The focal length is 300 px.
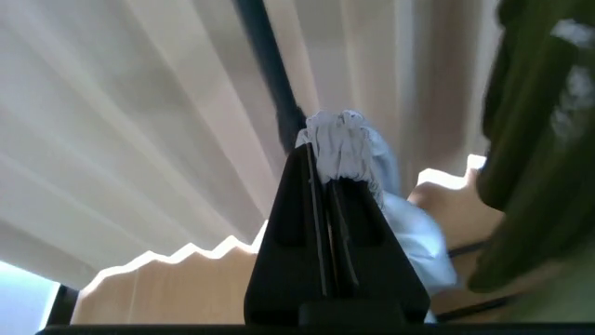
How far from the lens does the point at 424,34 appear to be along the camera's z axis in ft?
1.945

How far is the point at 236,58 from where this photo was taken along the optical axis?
1.781ft

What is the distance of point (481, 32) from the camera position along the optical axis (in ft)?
1.953

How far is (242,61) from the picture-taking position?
0.551m
